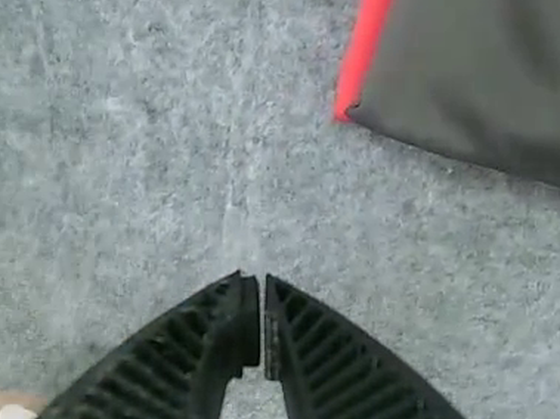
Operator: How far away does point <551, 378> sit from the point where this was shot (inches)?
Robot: About 12 in.
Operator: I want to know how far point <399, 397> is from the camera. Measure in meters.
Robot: About 0.10 m.
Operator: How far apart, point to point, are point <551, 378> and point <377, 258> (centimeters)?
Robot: About 10 cm.
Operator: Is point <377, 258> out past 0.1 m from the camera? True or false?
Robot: True.
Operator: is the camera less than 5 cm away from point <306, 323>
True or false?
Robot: False.
